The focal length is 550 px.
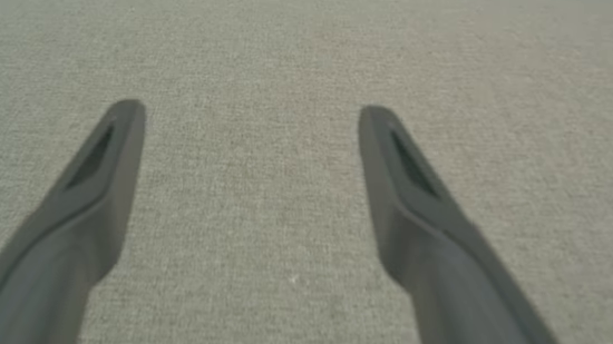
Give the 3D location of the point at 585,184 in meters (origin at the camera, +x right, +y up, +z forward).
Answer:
(0.120, -0.004, 0.249)

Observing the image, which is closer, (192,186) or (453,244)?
(453,244)

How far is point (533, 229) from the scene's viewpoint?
0.748 feet

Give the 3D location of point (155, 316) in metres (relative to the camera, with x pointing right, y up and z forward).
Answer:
(-0.051, -0.049, 0.189)

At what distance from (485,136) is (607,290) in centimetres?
8.5

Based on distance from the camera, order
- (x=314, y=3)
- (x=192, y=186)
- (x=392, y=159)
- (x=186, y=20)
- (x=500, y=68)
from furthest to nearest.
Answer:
(x=314, y=3)
(x=186, y=20)
(x=500, y=68)
(x=192, y=186)
(x=392, y=159)

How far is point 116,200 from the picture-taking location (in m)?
0.084

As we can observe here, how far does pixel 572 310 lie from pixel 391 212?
145 mm

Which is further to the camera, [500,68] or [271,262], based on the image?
[500,68]

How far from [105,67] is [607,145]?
0.261m

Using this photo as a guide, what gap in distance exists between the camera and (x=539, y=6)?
395 millimetres

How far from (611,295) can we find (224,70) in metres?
0.203

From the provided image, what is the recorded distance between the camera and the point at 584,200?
24.1 cm

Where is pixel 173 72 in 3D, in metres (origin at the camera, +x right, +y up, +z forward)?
(-0.074, 0.055, 0.294)

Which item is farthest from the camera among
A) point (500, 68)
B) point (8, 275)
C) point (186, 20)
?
point (186, 20)

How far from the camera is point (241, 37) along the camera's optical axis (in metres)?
0.332

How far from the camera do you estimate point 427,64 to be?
1.031 ft

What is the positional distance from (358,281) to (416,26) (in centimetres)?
20.9

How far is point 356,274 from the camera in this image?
0.678ft

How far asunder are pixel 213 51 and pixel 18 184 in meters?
0.135

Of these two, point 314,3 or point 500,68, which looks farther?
point 314,3

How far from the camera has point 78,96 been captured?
0.274 metres

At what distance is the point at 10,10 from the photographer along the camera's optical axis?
356 mm
